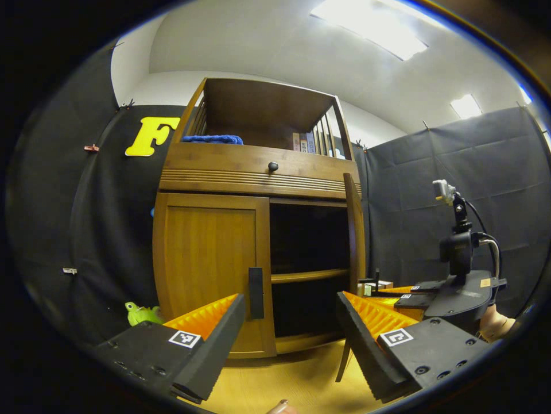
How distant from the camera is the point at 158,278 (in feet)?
1.081

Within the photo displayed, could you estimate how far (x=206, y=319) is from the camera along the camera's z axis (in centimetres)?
9.5

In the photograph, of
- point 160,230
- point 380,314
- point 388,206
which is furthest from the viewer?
point 388,206

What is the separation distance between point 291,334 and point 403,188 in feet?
4.084

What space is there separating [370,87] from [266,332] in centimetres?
261.1

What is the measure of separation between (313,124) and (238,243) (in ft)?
2.695

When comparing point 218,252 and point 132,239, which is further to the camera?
point 132,239

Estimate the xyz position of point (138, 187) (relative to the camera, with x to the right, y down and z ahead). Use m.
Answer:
(-0.679, -0.108, 0.722)

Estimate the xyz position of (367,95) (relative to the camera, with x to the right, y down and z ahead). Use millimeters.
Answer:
(1128, -1608, 1705)

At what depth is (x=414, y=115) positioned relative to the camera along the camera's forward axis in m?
1.784

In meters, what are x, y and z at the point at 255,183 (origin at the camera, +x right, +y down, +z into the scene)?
(-0.051, -0.065, 0.449)

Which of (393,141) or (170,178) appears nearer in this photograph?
(170,178)

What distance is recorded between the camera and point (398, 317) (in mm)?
77

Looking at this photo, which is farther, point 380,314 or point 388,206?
point 388,206

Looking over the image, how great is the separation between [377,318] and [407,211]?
127.8cm

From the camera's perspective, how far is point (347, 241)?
58.2 centimetres

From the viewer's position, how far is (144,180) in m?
0.742

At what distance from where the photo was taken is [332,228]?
2.209 ft

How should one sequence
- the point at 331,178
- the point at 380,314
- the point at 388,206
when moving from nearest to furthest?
the point at 380,314 → the point at 331,178 → the point at 388,206

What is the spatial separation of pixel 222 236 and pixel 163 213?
15.6cm

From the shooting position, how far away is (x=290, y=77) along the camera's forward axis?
1.595 m

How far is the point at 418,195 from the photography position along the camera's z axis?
0.978 m

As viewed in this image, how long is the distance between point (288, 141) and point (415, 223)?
1.008 metres
